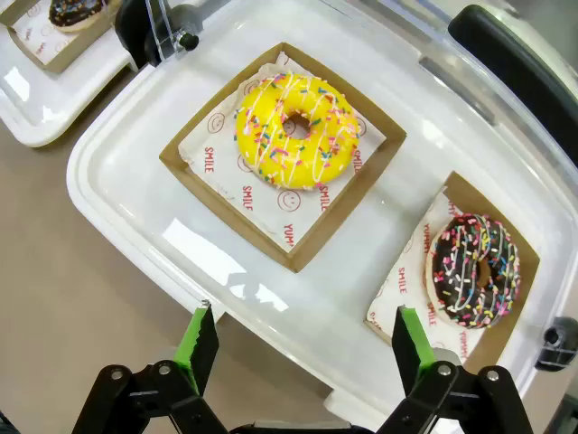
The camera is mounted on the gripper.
Operator: How far is the spot at pixel (454, 98) from where the picture was taken?
Robot: roughly 11.3 inches
Operator: Next: the spot at pixel (508, 391) or the spot at pixel (166, 23), which is closer to the camera?
Robot: the spot at pixel (508, 391)
Operator: Is the spot at pixel (211, 275) or is the spot at pixel (303, 29) the farther one from the camera?
Robot: the spot at pixel (303, 29)
